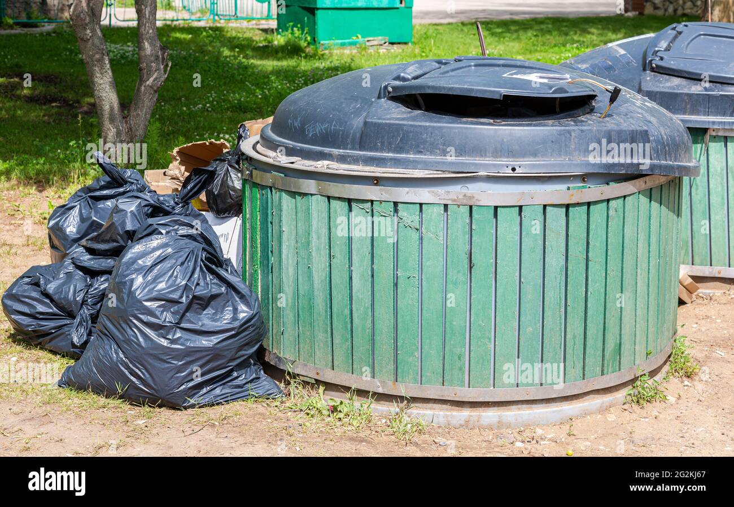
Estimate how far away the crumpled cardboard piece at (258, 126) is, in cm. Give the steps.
Edge pixels: (245, 125), (273, 117)
Real span ≈ 18.2 cm
Apparent span = √((273 - 245)² + (125 - 117)²) = 29 px
Focal length ≈ 830 px
Distance = focal length · real span / apparent span = 830 · 18.2 / 29 = 520.9 cm
